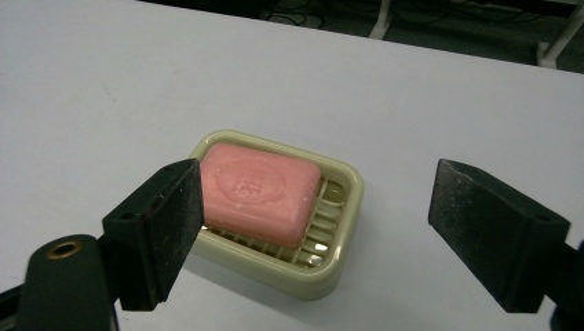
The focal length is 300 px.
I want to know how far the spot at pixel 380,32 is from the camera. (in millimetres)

1461 millimetres

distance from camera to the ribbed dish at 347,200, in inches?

7.4 inches

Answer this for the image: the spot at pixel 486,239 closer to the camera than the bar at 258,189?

yes

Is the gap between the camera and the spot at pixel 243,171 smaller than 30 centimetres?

yes

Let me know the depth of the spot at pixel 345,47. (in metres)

0.340 metres

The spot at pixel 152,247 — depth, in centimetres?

6.8 centimetres

